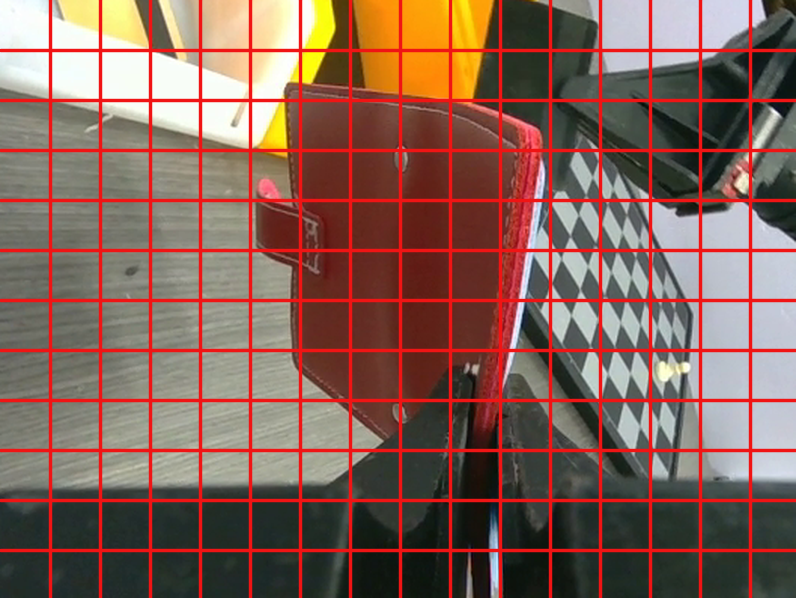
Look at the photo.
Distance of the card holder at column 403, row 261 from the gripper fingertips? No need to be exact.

3 centimeters

